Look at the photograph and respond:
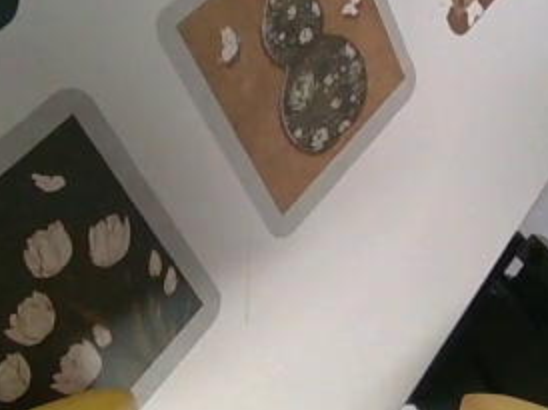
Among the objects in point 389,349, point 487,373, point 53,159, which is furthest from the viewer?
point 487,373

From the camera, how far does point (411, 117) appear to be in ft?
0.427

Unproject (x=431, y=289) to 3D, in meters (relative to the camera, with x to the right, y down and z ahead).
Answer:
(0.028, 0.015, 0.142)

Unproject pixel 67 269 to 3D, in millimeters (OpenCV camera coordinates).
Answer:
(-23, 7, 91)

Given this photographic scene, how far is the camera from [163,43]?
94 mm

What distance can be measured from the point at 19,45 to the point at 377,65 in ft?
0.194

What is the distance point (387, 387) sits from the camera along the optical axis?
13.7 cm

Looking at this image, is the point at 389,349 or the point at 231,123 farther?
the point at 389,349

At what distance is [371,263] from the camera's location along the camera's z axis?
128 millimetres

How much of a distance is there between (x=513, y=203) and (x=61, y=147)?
0.102 meters

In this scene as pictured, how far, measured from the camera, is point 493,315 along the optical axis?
22.3cm

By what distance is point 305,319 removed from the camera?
0.119m

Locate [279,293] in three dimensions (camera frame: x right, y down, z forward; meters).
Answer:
(0.001, 0.012, 0.115)

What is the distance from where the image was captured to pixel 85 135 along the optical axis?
0.089 m

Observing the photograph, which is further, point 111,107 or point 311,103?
point 311,103

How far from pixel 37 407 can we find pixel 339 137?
56 mm

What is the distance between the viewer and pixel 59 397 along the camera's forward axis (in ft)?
0.304

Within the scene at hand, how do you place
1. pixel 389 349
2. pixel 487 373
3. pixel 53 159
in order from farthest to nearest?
pixel 487 373 > pixel 389 349 > pixel 53 159

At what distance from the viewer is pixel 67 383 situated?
9.3 centimetres

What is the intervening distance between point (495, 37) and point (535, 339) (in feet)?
0.319

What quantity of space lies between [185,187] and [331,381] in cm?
4.5

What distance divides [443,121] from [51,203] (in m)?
0.075

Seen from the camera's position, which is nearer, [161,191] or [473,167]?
[161,191]
